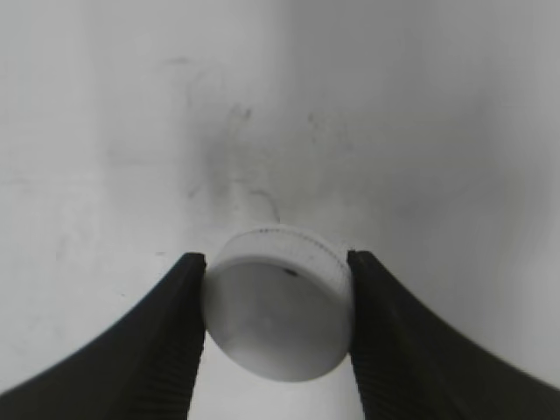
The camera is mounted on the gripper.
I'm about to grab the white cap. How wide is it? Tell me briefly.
Side to side, the width of the white cap is about 3.6 centimetres.
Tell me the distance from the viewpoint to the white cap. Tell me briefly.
Along the camera's viewing axis, the white cap is 9.8 centimetres out.
